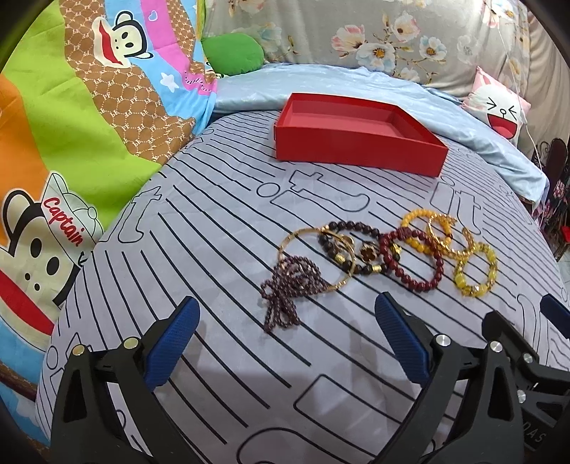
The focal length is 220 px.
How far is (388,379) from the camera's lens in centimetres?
10.3

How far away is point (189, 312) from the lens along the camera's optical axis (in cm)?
10.3

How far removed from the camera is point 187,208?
0.215 metres

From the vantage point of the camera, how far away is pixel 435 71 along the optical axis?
0.752 metres

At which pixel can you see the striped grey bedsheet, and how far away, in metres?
(214, 250), 0.179 metres

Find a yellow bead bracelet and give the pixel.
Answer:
[476, 271]

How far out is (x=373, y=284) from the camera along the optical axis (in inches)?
6.09

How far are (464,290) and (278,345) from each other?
163 mm

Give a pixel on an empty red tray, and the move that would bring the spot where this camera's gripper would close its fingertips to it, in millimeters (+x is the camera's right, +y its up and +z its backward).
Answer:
[356, 143], offset (88, 144, -114)

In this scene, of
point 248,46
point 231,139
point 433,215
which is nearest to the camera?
point 433,215

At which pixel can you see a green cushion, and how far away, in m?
(232,54), 0.747 m

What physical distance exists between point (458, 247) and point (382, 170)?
0.141 metres

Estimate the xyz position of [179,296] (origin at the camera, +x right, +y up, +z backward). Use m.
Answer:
(-0.081, -0.049, -0.148)

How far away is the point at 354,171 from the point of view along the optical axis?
26.0cm

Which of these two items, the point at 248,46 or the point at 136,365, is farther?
the point at 248,46

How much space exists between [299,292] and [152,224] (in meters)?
0.165

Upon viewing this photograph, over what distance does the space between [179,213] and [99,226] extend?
0.476 ft

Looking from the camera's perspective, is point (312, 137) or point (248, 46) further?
point (248, 46)

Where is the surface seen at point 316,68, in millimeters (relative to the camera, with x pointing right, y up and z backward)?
(156, 819, -870)

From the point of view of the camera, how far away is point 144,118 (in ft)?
1.014

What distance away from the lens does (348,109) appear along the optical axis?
1.349ft

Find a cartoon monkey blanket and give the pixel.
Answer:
(71,143)

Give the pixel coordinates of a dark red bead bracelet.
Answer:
[415, 261]
